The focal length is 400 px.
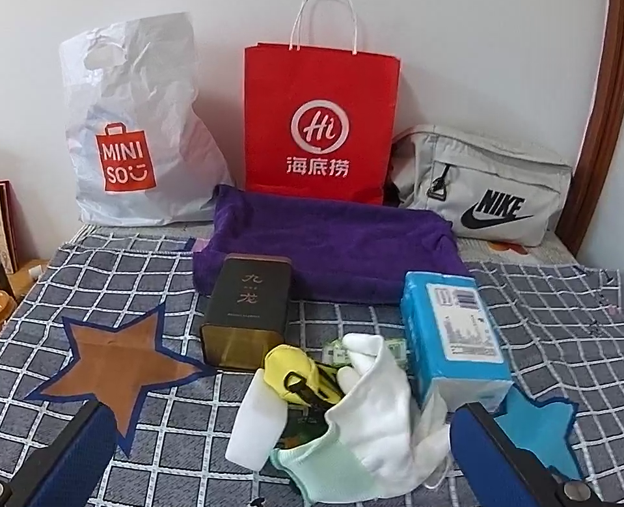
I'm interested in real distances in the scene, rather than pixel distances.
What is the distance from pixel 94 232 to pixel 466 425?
625 mm

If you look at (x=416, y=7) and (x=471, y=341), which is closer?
(x=471, y=341)

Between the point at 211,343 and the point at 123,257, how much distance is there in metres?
0.249

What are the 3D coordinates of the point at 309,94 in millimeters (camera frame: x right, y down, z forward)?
(-1, -237, 564)

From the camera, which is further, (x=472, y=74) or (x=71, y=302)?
(x=472, y=74)

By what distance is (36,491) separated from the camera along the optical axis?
2.24 inches

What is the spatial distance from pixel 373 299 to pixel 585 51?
730 mm

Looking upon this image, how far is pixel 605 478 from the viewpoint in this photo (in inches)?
11.36

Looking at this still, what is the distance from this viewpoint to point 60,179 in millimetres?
723

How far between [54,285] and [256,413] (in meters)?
0.367

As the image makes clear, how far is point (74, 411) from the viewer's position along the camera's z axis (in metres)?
0.315

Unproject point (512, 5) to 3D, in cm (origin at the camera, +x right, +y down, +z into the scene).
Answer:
(38.9, -48.4, 59.1)

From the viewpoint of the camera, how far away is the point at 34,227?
0.773m

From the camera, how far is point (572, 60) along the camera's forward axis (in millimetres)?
641

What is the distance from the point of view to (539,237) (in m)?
0.683

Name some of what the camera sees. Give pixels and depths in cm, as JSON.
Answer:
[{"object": "white plastic bag", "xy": [135, 126], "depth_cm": 48.3}, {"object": "dark tin", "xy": [249, 308], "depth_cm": 37.7}, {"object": "blue tissue pack", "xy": [453, 334], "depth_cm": 37.9}, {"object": "grey waist bag", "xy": [482, 191], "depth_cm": 63.2}, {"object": "pale green cloth", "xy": [323, 474], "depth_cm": 26.2}, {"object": "red paper bag", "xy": [319, 126], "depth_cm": 59.3}]

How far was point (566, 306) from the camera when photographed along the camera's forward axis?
0.542 metres

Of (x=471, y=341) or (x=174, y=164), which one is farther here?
(x=174, y=164)
